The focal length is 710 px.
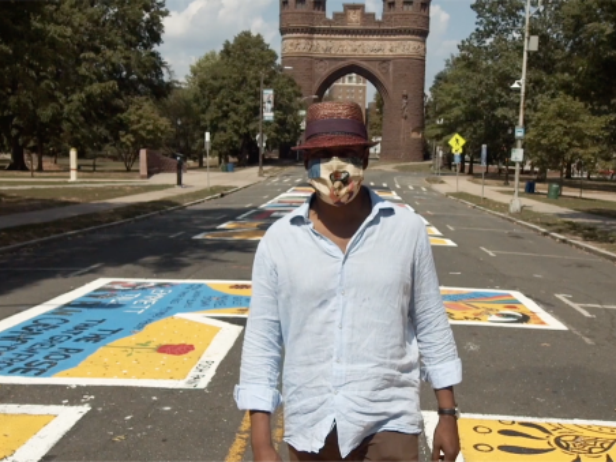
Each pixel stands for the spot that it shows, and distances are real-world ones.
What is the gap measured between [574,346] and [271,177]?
4745cm

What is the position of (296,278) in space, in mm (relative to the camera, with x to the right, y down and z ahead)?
(-41, 171, 2550)

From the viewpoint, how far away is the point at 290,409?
2.62 meters

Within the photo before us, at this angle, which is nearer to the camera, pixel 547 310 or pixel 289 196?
pixel 547 310

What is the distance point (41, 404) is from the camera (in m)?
5.39

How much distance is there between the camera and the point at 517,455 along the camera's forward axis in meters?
4.54

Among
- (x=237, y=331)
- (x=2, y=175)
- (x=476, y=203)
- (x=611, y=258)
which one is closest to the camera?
(x=237, y=331)

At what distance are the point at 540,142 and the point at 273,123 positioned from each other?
35550 millimetres

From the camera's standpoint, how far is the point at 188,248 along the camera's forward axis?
48.6ft

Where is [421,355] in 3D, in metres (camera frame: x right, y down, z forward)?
(0.44, 0.48, 2.72)

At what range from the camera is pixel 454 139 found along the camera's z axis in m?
35.4

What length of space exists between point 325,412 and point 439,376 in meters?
0.46

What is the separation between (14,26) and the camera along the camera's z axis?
14731mm

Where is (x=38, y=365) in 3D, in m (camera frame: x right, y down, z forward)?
(-2.37, 1.19, 6.38)

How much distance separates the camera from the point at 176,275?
11.4 m

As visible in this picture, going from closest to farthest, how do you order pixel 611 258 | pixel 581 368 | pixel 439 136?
pixel 581 368 < pixel 611 258 < pixel 439 136

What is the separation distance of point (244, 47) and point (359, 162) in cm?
7296

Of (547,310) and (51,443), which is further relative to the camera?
(547,310)

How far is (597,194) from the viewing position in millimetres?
45669

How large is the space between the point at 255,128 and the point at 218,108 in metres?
4.21

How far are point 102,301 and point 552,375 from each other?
5.69 metres

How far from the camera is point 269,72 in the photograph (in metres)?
70.3

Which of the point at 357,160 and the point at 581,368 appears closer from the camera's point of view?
the point at 357,160
